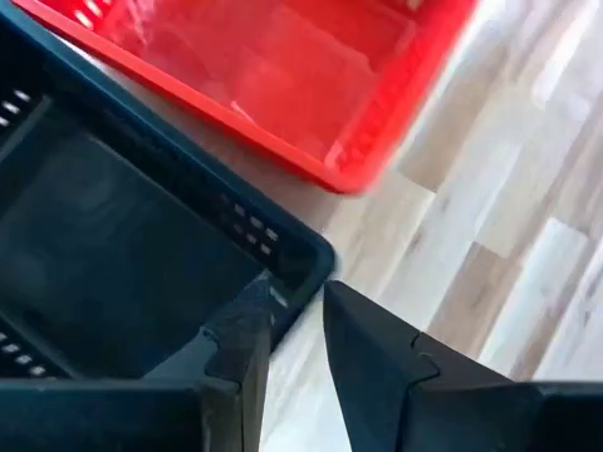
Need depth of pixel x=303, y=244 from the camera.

Roughly 122 millimetres

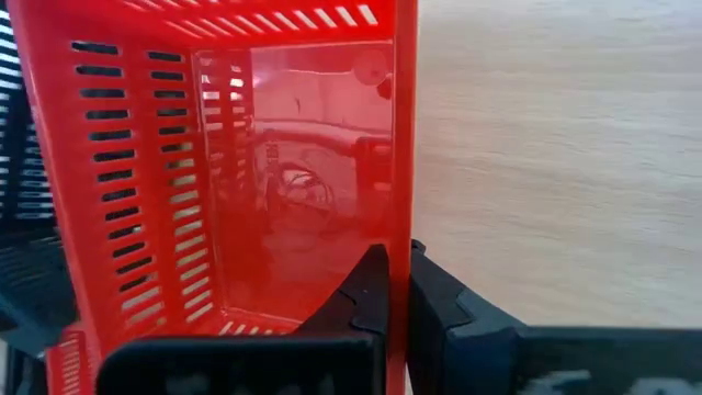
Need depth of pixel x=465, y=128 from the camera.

Roughly 139 millimetres

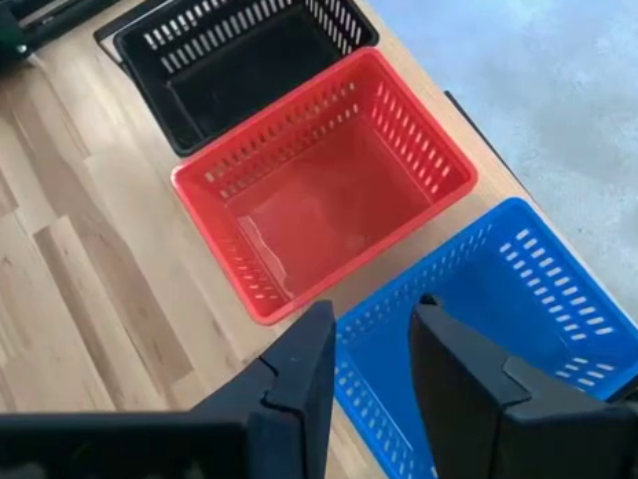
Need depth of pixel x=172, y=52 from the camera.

Roughly 364 millimetres

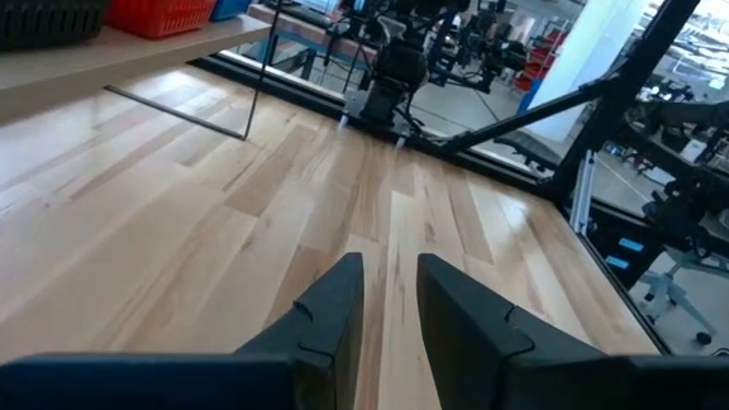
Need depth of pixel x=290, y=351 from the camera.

Roughly 59 millimetres

